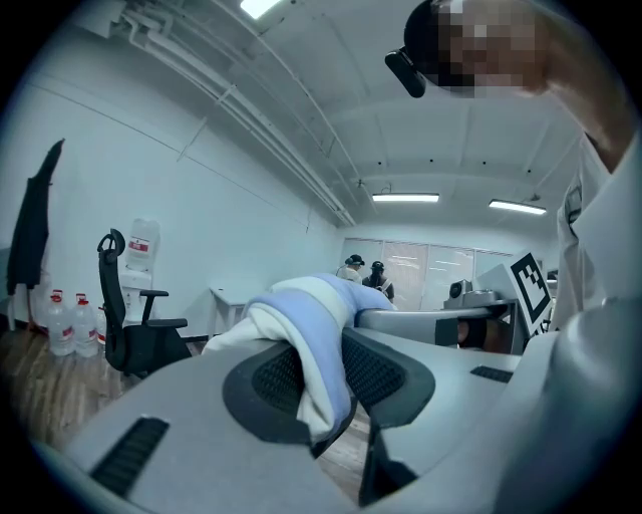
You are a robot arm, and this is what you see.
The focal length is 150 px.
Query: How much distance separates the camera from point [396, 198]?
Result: 234.9 centimeters
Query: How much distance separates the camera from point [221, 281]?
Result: 168.0 centimeters
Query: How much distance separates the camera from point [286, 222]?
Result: 251.6 centimeters
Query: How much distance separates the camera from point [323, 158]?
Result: 283.2 centimeters
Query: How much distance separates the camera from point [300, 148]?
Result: 232.0 centimeters
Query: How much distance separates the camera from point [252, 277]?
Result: 206.5 centimeters
